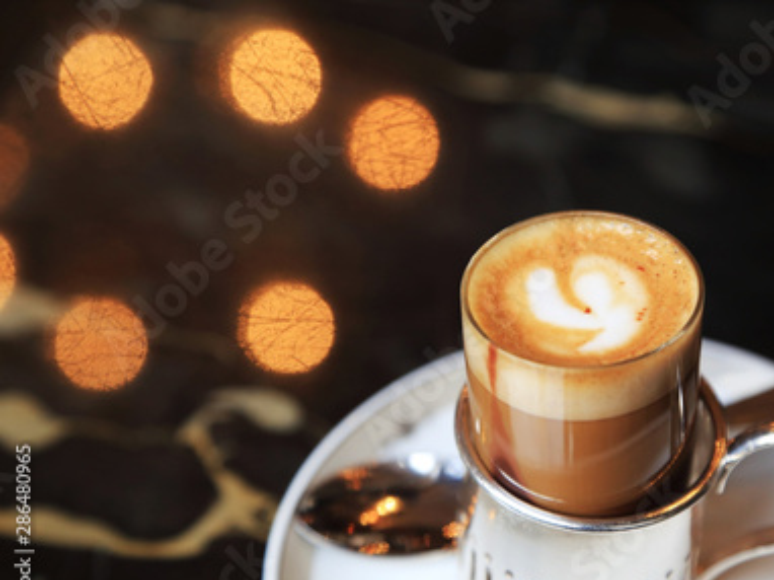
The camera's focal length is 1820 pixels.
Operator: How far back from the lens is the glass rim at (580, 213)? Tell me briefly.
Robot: Estimated at 0.464 metres.
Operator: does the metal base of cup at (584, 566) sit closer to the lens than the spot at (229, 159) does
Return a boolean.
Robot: True
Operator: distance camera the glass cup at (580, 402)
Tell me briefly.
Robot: Roughly 0.426 metres.
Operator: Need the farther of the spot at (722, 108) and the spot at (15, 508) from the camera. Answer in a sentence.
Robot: It's the spot at (722, 108).
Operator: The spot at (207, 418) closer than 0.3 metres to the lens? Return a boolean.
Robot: False
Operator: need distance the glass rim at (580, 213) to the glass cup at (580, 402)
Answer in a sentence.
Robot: My estimate is 0.060 metres.
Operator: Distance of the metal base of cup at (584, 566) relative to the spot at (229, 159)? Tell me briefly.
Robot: Straight line: 0.254 metres.
